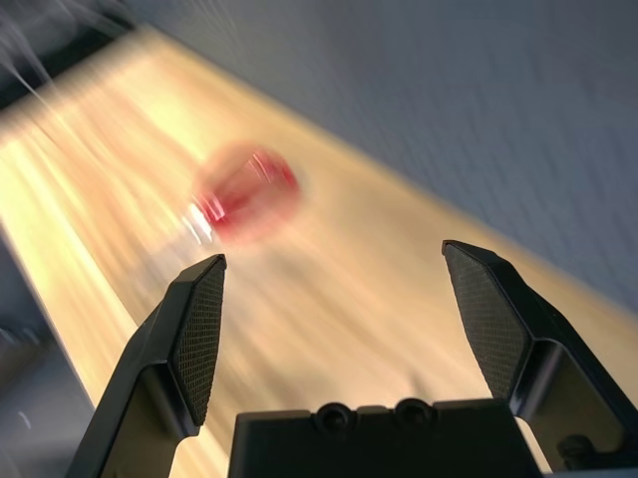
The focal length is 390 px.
Query: Give me the depth of pixel column 89, row 359.
[a] 20.7 cm [b] 42.0 cm [c] 59.9 cm [d] 29.5 cm
Result: [d]
Query: 30 cm — is pixel column 140, row 95 closer than that to the camera?
[a] No [b] Yes
Result: [a]
Query: If I drew a straight line from pixel column 338, row 427 to pixel column 511, row 153, how long would it be?
[a] 25.6 cm [b] 14.5 cm
Result: [a]
Query: What's the front-to-back distance from pixel column 338, row 427 to pixel column 28, row 162, relative to the camera?
[a] 52.3 cm [b] 36.6 cm
Result: [b]
Query: Give the 3D distance separating pixel column 89, row 359 and pixel column 312, row 117.
[a] 16.3 cm [b] 5.0 cm [c] 29.4 cm [d] 9.1 cm
Result: [c]
